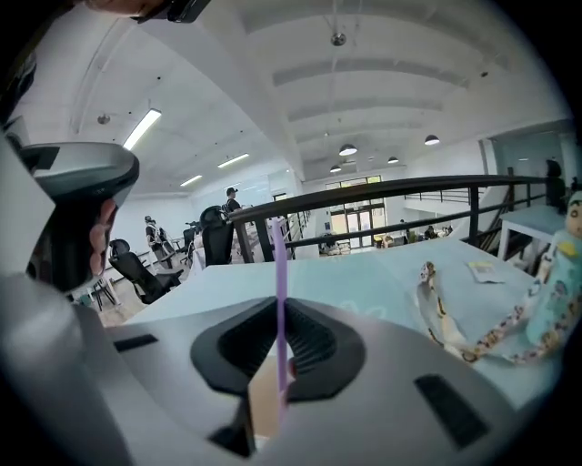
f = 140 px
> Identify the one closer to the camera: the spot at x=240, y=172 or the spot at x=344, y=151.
The spot at x=344, y=151
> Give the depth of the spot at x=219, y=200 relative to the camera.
Roughly 5.21 m
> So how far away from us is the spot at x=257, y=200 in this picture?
Roughly 5.09 m
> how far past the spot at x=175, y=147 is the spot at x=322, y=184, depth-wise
Roughly 3.34 m
